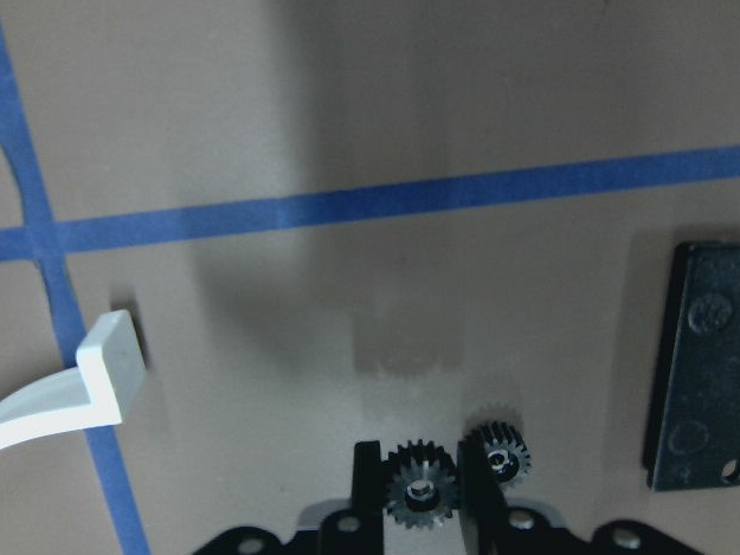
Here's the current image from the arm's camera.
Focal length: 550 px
* **direct distance the spot at <516, 365>–the spot at <140, 365> (inches):** 5
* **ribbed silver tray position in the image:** can't see any ribbed silver tray
* **the spot at <405, 421> distance from viewpoint (inches):** 7
* **the small black bearing gear located at <423, 496> depth value (inches):** 5
